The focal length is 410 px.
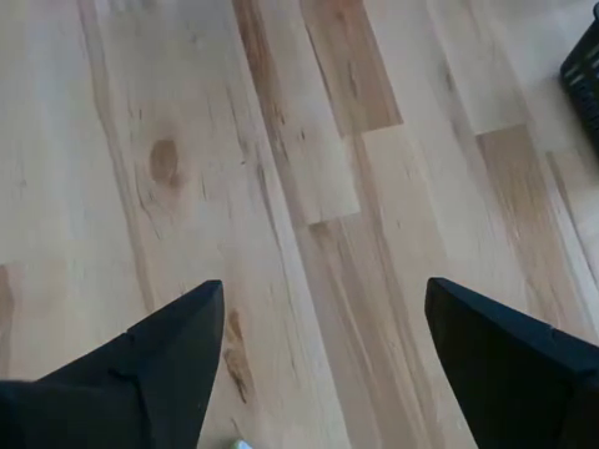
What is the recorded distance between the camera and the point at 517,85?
27.8cm

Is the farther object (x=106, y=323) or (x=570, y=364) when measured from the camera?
(x=106, y=323)

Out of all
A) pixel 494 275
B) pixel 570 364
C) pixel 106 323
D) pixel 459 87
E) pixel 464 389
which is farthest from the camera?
pixel 459 87

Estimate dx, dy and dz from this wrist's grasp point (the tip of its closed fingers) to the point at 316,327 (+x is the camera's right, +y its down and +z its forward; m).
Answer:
(0.000, 0.041, 0.126)

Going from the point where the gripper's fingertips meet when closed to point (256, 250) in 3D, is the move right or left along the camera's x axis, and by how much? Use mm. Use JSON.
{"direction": "left", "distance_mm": 35}

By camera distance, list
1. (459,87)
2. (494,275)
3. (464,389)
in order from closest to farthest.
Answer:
(464,389)
(494,275)
(459,87)

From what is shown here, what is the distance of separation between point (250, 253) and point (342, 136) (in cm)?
9.5

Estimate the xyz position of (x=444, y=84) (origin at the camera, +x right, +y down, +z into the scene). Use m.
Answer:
(0.098, -0.095, 0.273)

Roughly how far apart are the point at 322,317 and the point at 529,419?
0.172 meters

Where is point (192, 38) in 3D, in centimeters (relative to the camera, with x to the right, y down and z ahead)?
(-7.0, -12.2, 26.4)

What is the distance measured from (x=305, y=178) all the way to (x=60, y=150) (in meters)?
0.150

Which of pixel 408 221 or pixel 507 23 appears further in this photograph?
pixel 507 23

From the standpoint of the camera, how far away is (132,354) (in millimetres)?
64

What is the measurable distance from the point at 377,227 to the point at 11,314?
0.711 feet

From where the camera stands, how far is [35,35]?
0.255 metres

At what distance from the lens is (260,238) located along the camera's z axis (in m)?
0.243

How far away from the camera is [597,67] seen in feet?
0.805

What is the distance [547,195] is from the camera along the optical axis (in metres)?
0.264

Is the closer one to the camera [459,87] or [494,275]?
[494,275]

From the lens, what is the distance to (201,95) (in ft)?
0.843

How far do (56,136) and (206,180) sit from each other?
95 millimetres

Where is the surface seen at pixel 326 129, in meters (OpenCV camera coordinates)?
(0.017, -0.061, 0.260)

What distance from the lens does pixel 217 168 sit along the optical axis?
9.79 inches

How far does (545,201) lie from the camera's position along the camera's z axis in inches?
10.37

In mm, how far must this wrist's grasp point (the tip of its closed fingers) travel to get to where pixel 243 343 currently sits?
137

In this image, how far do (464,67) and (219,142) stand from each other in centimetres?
17.5

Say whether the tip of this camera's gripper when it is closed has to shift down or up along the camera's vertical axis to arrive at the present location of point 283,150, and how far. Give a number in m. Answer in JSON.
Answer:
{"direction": "up", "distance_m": 0.066}
